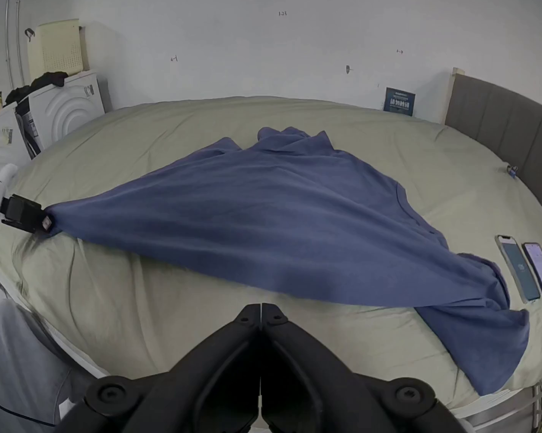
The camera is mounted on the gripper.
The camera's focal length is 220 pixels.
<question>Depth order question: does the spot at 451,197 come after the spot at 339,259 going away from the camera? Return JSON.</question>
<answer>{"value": true}</answer>
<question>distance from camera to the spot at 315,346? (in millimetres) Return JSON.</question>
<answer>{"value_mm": 70}</answer>
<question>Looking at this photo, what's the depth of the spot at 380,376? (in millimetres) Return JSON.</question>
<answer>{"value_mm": 141}</answer>
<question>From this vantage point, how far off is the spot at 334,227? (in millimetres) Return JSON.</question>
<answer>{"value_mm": 265}</answer>
